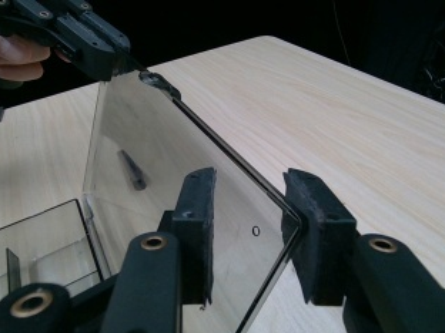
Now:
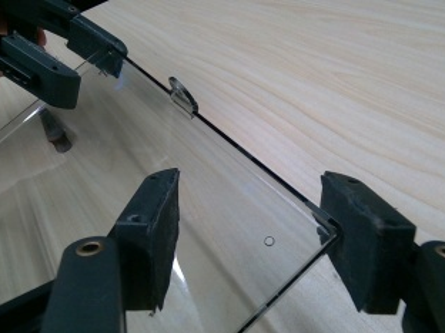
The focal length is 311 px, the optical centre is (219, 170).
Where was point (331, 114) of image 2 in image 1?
[352, 197]
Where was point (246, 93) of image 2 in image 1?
[287, 167]
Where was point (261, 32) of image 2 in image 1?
[300, 116]
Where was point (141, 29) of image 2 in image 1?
[201, 93]
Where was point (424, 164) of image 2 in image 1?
[418, 248]
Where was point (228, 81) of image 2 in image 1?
[273, 155]
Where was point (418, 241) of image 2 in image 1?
hidden
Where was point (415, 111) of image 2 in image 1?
[416, 206]
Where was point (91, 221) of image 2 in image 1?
hidden
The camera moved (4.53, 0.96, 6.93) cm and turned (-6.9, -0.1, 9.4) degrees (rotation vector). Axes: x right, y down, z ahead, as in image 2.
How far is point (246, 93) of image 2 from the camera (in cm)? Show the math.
Same point in image 1: (287, 167)
Lens distortion: small
With the camera's turn undone = (287, 167) rotated by (6.9, 0.1, -9.4) degrees = (284, 118)
Shift in x = 284 − 246 = 38 px
Pixels from centre = 284 − 219 = 65 px
Depth = (focal length × move right − pixels from centre × move ahead) / shift = (311 × 4.53 − 65 × 6.93) / 38 = (1408.83 − 450.45) / 38 = 958.38 / 38 = 25.2 cm
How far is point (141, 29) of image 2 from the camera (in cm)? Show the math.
Same point in image 1: (201, 93)
Lens distortion: small
With the camera's turn undone = (201, 93) rotated by (6.9, 0.1, -9.4) degrees = (185, 56)
Shift in x = 185 − 141 = 44 px
Pixels from centre = 185 − 219 = -34 px
Depth = (focal length × move right − pixels from centre × move ahead) / shift = (311 × 4.53 − (-34) × 6.93) / 44 = (1408.83 − (-235.62)) / 44 = 1644.45 / 44 = 37.4 cm
